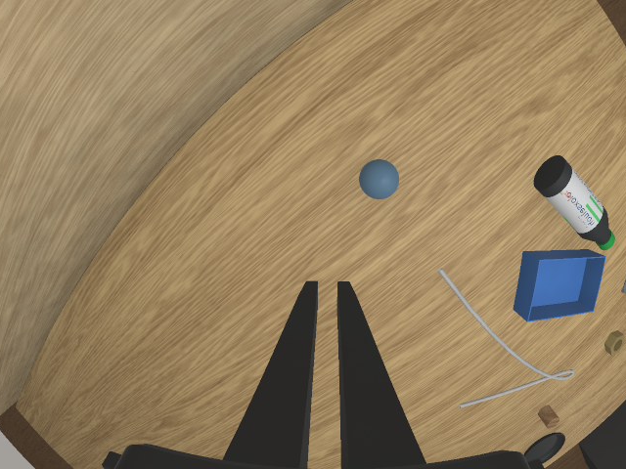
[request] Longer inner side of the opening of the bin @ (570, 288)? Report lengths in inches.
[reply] 5
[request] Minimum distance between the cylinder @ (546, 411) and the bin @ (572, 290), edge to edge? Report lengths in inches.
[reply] 8
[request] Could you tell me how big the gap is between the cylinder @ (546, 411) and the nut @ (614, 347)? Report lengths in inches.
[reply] 6
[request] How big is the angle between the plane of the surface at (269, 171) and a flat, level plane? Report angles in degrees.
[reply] 0
